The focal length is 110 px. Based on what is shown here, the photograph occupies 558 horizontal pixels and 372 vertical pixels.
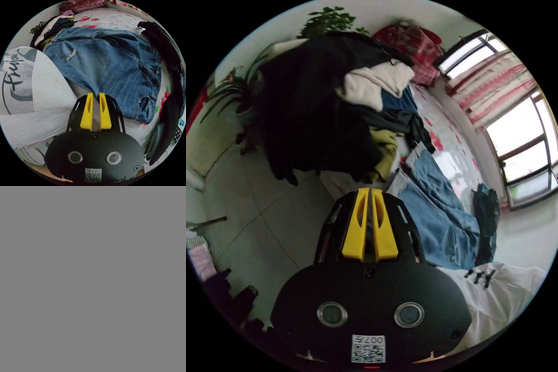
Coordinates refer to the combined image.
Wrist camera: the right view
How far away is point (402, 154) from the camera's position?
1.426 feet

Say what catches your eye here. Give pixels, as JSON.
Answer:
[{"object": "striped curtain", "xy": [496, 89]}, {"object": "jeans", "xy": [437, 209]}, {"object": "floor", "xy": [255, 217]}, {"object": "bed", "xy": [450, 154]}]
